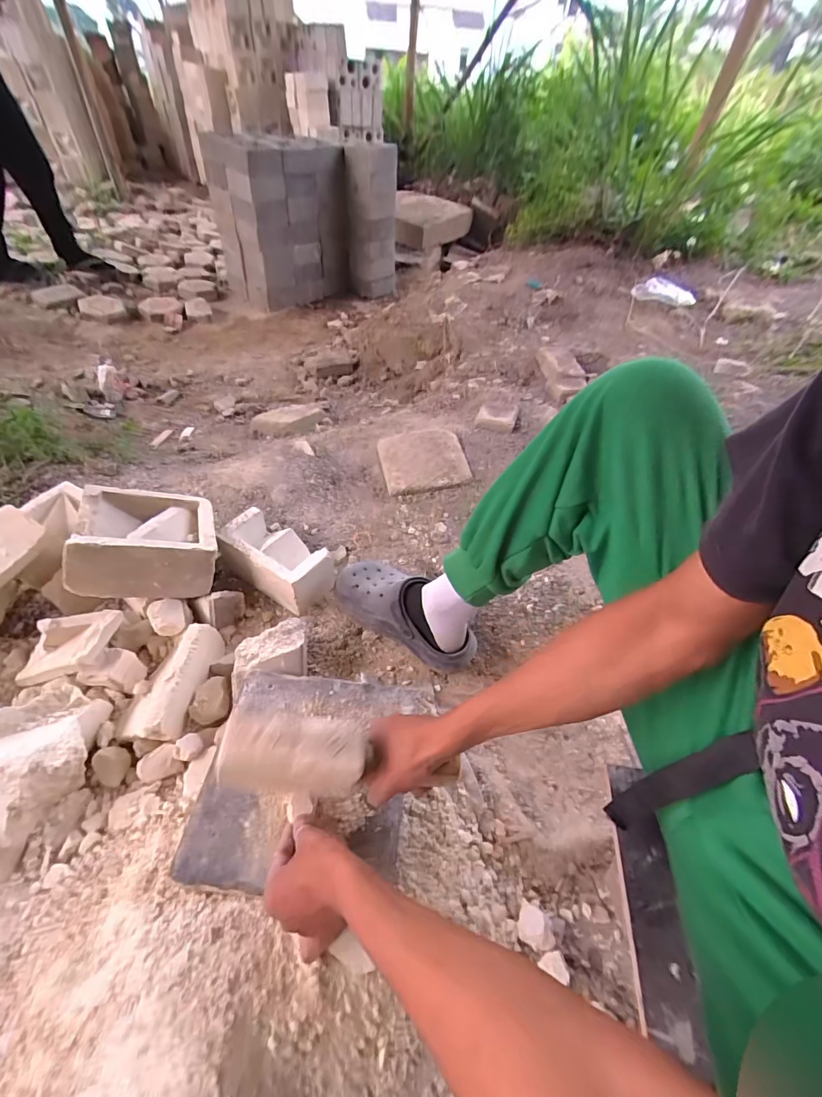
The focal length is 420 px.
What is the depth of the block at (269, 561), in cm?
79.8
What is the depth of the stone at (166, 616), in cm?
70.4
